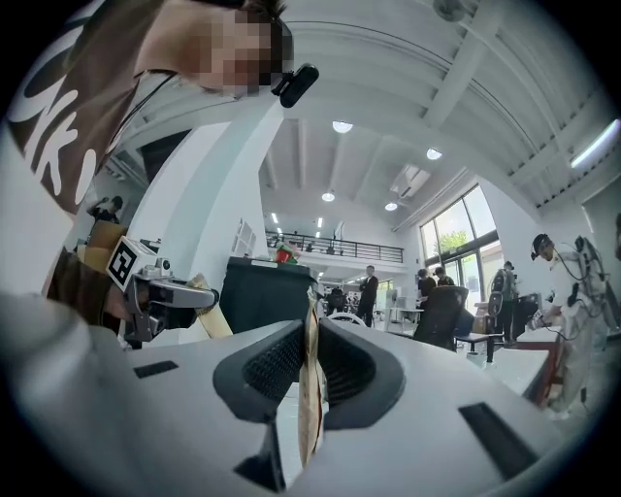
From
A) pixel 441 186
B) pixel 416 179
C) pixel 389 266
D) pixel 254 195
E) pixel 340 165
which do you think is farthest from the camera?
pixel 389 266

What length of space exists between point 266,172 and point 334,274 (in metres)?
5.816

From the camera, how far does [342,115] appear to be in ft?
3.385

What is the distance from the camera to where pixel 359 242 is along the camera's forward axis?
688.0 centimetres

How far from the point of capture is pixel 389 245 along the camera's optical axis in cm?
687.6

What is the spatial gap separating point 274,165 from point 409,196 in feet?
20.172

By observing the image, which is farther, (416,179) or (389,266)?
(389,266)

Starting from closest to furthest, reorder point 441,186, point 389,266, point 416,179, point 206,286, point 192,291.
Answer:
point 192,291
point 206,286
point 441,186
point 416,179
point 389,266

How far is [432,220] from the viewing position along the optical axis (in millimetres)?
5190

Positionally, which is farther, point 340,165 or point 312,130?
point 340,165

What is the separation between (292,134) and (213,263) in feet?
18.947

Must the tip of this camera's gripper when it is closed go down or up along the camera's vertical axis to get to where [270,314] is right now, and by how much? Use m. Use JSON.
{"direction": "down", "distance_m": 0.268}

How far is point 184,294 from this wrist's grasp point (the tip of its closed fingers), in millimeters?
174

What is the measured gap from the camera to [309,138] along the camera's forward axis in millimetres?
4695

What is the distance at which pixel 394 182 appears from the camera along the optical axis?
502.8 centimetres

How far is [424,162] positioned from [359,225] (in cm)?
392.4

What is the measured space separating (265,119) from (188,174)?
33.84 inches

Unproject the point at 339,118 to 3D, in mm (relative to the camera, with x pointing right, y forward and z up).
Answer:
(249, 1069, 1153)

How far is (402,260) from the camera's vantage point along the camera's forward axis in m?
6.665

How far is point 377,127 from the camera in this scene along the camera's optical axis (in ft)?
3.529

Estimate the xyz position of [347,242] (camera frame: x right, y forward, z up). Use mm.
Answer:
(1710, 6798, 213)

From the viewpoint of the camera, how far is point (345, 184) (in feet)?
20.904

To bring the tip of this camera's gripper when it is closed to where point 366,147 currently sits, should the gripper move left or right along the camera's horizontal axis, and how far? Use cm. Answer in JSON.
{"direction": "right", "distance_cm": 196.4}

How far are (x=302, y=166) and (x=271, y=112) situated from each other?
5.569 meters

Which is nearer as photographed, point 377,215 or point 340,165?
point 340,165

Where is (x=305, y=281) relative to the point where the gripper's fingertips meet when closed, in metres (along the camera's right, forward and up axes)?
(-0.025, 0.619, -0.124)

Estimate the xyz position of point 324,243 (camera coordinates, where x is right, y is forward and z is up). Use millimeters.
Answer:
(622, 6975, 170)
